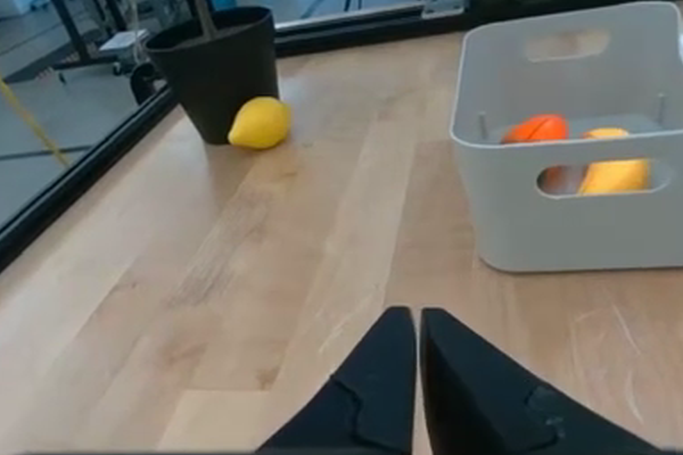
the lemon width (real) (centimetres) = 4.6
